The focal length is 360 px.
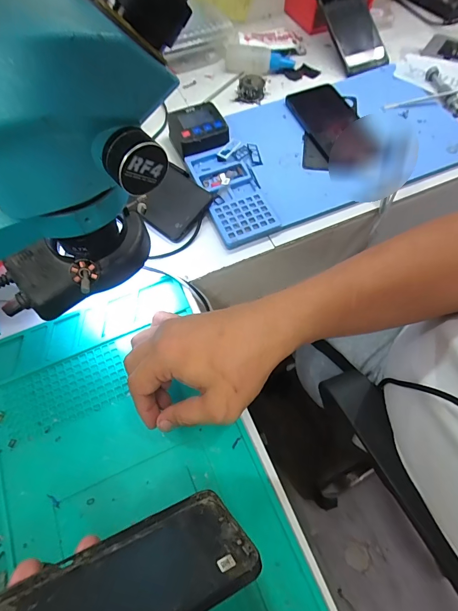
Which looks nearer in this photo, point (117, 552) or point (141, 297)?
point (117, 552)

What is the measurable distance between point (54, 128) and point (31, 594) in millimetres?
249

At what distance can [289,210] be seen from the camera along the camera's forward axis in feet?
1.43

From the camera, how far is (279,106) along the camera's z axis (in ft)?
1.78

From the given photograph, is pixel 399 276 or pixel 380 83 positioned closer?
pixel 399 276

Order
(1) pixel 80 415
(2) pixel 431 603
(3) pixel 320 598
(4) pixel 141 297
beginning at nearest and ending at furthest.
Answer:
(3) pixel 320 598 → (1) pixel 80 415 → (4) pixel 141 297 → (2) pixel 431 603

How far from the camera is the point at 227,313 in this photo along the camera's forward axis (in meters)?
0.29

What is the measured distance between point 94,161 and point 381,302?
0.822ft

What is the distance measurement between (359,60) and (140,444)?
1.22m

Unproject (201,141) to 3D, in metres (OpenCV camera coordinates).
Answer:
(-0.036, -0.217, 0.472)

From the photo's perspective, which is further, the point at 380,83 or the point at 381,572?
the point at 381,572

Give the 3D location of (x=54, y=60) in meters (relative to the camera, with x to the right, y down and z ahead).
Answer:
(-0.075, -0.104, 0.152)

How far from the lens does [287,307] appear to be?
279 mm

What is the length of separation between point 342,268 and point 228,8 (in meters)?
0.68

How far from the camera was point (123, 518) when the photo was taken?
0.30m

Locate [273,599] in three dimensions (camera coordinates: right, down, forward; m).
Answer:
(0.034, 0.225, 0.272)

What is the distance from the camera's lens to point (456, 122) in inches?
20.18

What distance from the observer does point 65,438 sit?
13.13 inches

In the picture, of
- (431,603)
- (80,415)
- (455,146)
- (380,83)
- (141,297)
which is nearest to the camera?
(80,415)

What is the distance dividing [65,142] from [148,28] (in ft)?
0.24

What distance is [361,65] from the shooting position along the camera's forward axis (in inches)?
42.88

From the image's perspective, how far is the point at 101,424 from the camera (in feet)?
1.11

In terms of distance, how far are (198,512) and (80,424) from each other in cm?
16.3
